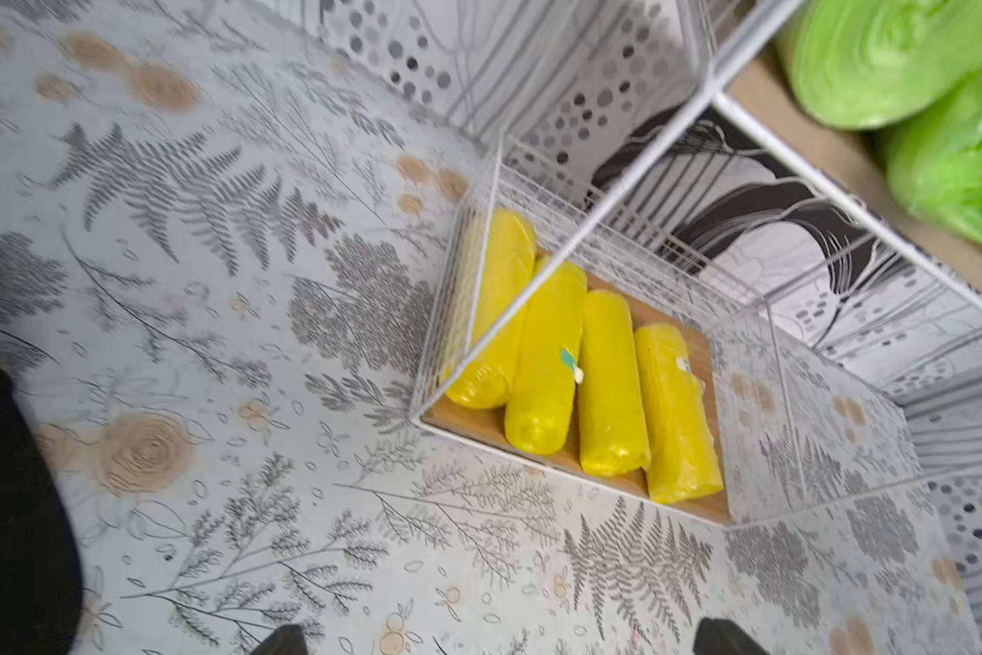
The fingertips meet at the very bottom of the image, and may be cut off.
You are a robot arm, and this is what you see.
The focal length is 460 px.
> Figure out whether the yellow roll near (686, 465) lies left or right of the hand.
right
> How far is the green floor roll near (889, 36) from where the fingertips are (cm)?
15.5
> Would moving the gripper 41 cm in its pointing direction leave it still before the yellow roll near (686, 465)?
no
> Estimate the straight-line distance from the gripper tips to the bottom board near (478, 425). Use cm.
22.1
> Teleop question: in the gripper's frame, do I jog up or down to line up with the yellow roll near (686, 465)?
down
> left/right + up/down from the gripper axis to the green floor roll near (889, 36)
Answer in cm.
9.1 to the right, 10.7 up
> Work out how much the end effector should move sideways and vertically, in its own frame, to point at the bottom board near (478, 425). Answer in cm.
1.3 to the left, 8.0 down
